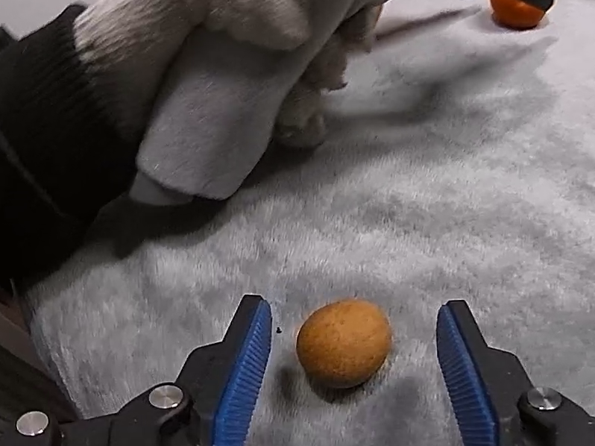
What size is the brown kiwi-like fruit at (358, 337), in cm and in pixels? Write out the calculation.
Physical size ≈ 2.9 cm
Opposite edges: (302, 368), (389, 320)
Size in pixels = √((389 − 302)² + (368 − 320)²) = 99 px
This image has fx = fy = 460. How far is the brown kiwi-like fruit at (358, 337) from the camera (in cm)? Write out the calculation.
Distance = focal length × physical size / size in pixels = 460 × 2.9 / 99 = 13.5 cm
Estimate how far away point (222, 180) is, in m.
0.174
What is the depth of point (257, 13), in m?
0.140
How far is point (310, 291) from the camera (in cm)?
15.9
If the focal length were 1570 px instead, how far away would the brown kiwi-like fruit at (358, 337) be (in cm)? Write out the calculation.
Distance = focal length × physical size / size in pixels = 1570 × 2.9 / 99 = 46.0 cm
